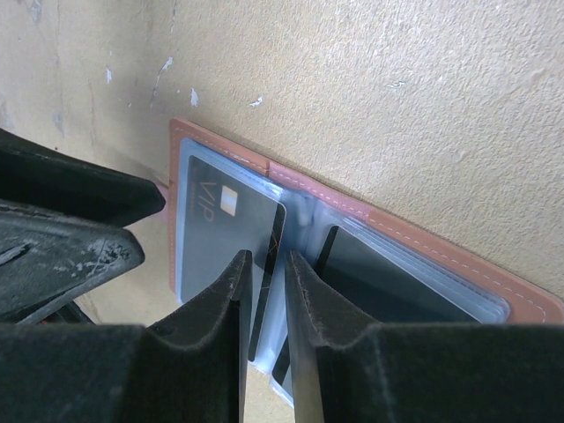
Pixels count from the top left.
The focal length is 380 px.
Looking at this photo, which direction (right or left) should the gripper shift to line up with the brown card holder at [536, 306]?
a) right
b) left
a
In the photo, does the brown card holder at [536, 306] lie right or left of the black credit card at [235, 218]?
a) right
b) left
a
To bring the black credit card at [235, 218] over to the brown card holder at [536, 306], does the robot need to move it down or up in the image?
a) down
b) up
a
